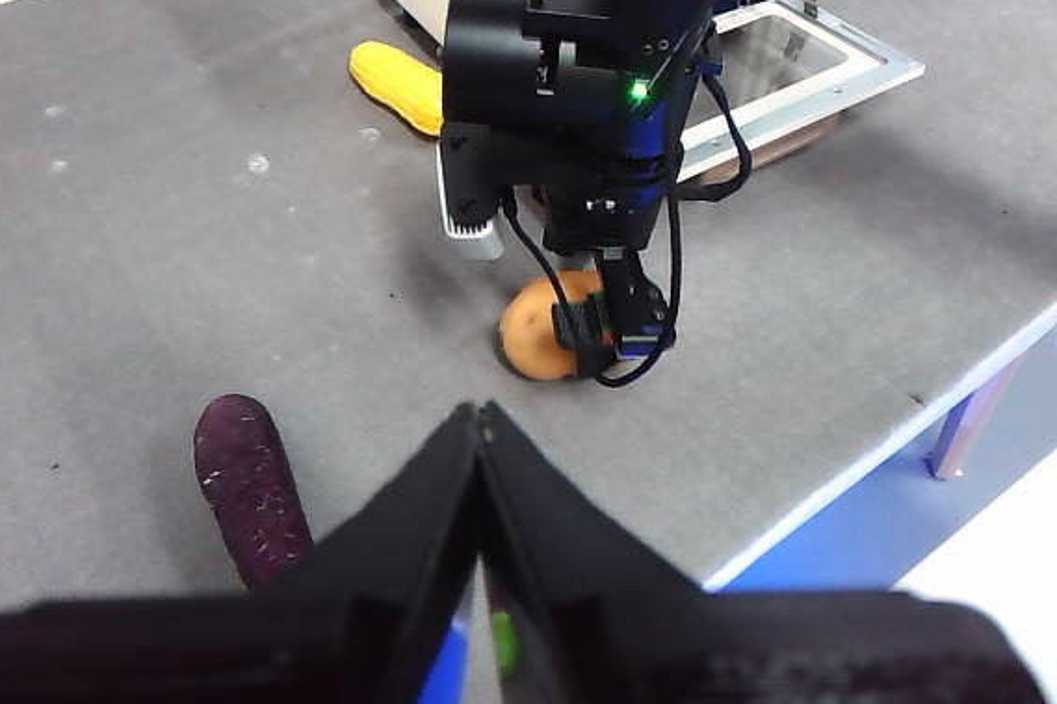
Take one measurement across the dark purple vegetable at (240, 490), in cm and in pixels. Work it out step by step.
Physical size ~ 4.4 cm
Edge pixels: (206, 502), (292, 473)
Size in the image = sqrt((292 - 206)**2 + (502 - 473)**2) = 91 px
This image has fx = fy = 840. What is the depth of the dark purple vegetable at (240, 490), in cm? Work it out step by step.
Distance = focal length * physical size / size in the image = 840 * 4.4 / 91 = 40.6 cm
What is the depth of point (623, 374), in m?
0.512
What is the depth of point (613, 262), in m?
0.439
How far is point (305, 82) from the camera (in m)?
0.715
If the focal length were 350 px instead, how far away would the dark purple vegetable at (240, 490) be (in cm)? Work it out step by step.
Distance = focal length * physical size / size in the image = 350 * 4.4 / 91 = 16.9 cm
